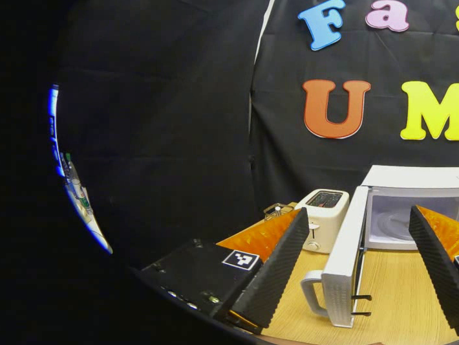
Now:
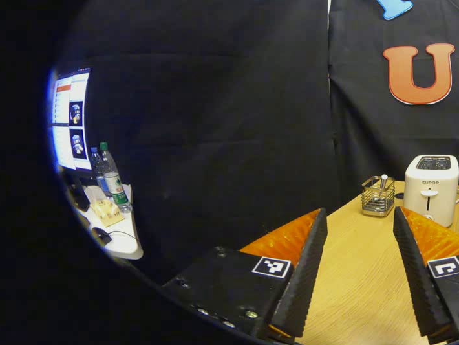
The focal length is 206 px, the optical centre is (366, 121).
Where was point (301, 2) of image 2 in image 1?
[237, 24]
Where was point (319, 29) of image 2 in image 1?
[247, 53]
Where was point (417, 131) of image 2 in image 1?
[326, 162]
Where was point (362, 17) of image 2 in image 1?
[291, 44]
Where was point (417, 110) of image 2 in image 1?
[328, 143]
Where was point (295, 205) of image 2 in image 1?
[216, 221]
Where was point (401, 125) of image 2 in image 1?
[310, 155]
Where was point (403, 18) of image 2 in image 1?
[328, 50]
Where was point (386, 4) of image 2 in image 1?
[316, 33]
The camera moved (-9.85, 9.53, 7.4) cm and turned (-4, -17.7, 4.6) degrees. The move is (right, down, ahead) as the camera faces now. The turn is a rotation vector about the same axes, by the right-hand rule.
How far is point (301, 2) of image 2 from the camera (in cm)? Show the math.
Match in image 1: (237, 24)
Lens distortion: too large to triangulate
Depth ~ 77.5 cm
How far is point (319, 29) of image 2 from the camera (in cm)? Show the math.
Match in image 1: (247, 53)
Lens distortion: too large to triangulate
Depth ~ 85.9 cm
